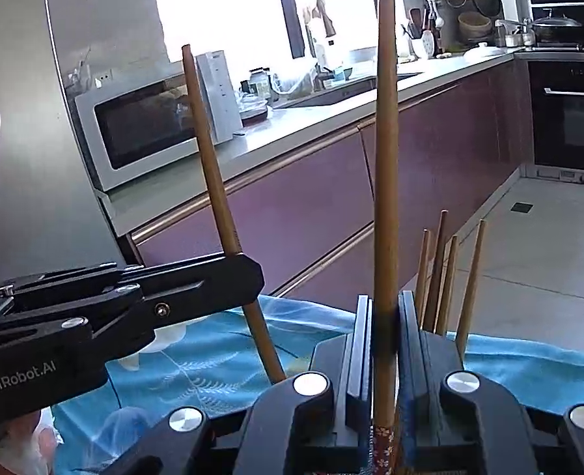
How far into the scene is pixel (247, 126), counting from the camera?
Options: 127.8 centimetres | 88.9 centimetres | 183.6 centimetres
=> 127.8 centimetres
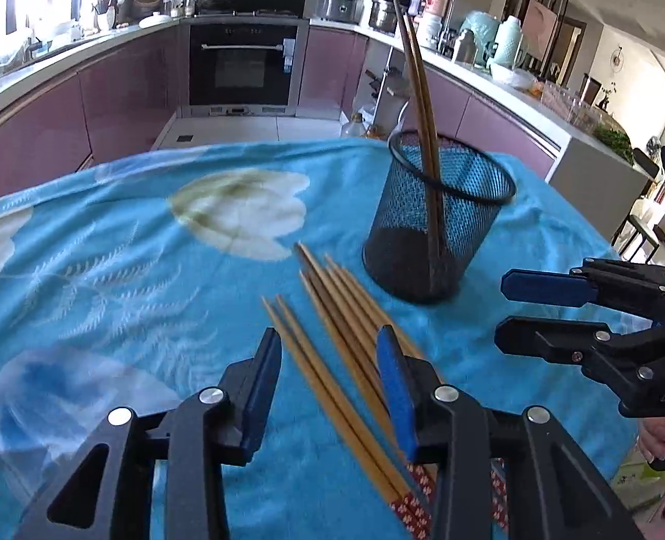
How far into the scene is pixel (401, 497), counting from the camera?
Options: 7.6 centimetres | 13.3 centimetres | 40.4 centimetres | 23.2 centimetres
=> 13.3 centimetres
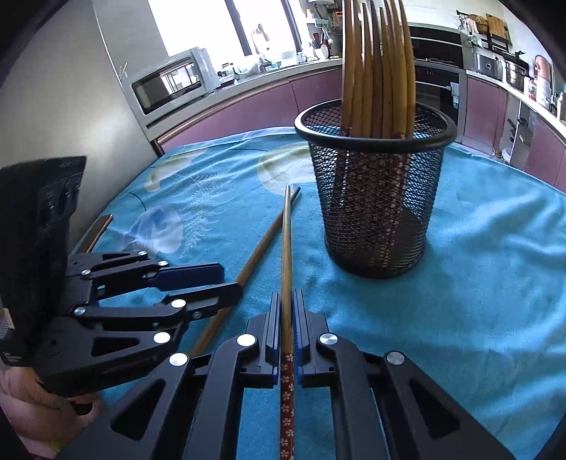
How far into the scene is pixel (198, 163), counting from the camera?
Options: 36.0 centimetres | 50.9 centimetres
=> 36.0 centimetres
